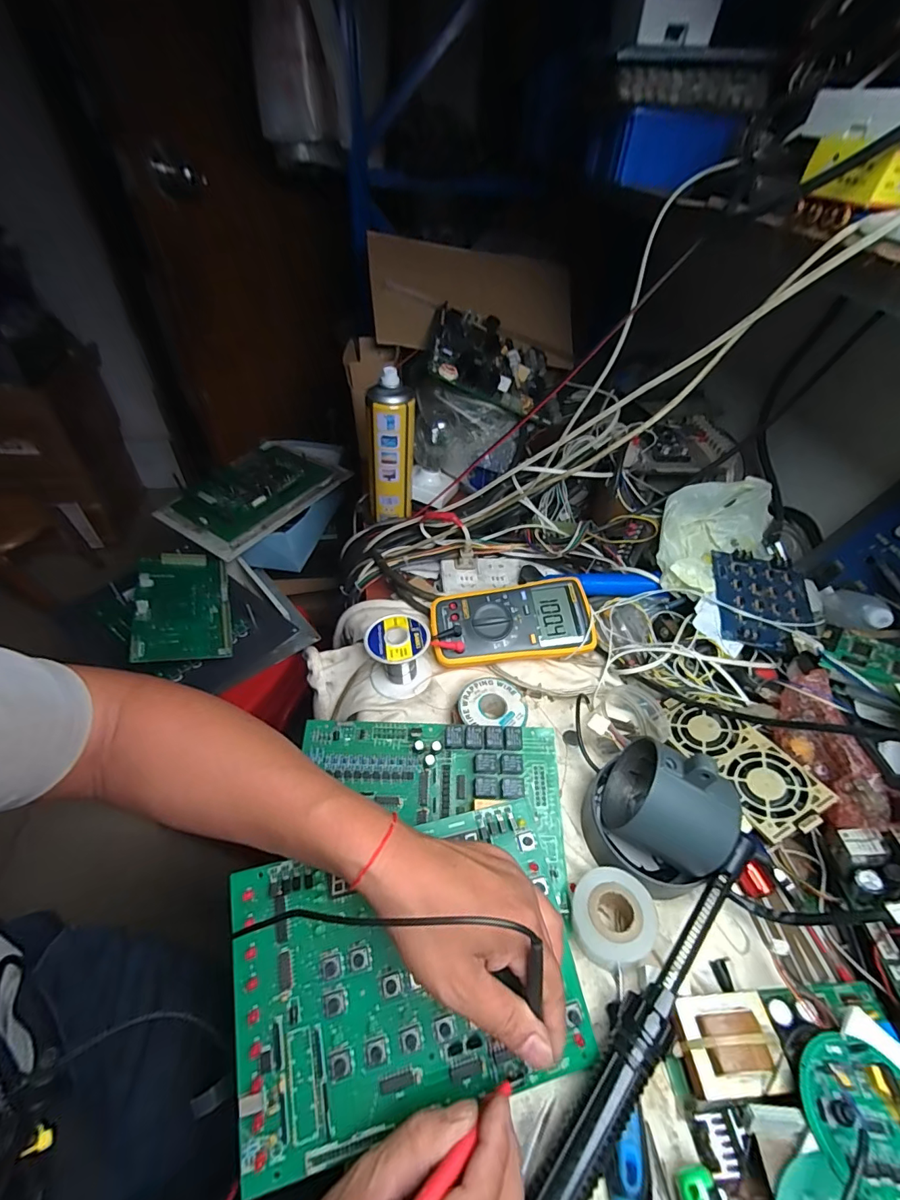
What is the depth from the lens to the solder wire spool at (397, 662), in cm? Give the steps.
Edges: (397, 613), (397, 701)
Physical size across the line of sight ≈ 9.2 cm
Size in pixels = 701 - 613 = 88 px
Focal length ≈ 460 px
Distance = focal length · physical size / size in pixels = 460 · 9.2 / 88 = 48.1 cm
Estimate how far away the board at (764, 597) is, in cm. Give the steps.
Edges: (714, 600), (809, 601)
Physical size across the line of sight ≈ 10.8 cm
Size in pixels = √((809 - 714)² + (601 - 600)²) = 95 px
Distance = focal length · physical size / size in pixels = 460 · 10.8 / 95 = 52.3 cm
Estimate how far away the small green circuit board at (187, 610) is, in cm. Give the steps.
Edges: (179, 554), (179, 663)
Physical size across the line of sight ≈ 15.9 cm
Size in pixels = 663 - 554 = 109 px
Distance = focal length · physical size / size in pixels = 460 · 15.9 / 109 = 67.1 cm
